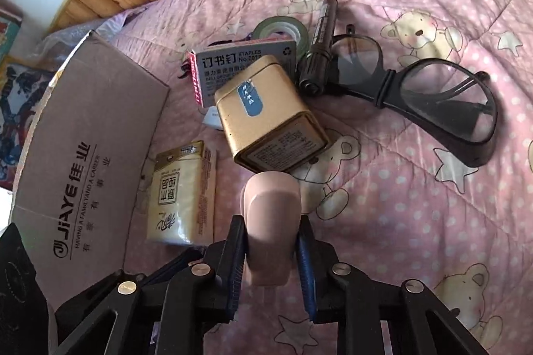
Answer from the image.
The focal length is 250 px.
- If a reach ended at the stapler instead of the tissue pack, which way must the arm go to fix it, left or right?
[A] left
[B] right
- A
- If someone at the camera is told to take the rightmost of the two, which do they pick, the tissue pack or the stapler?
[A] the tissue pack
[B] the stapler
- B
- If only the left half of the picture were blacked out, would the box at (88, 150) be mostly blacked out too?
[A] no
[B] yes
- B
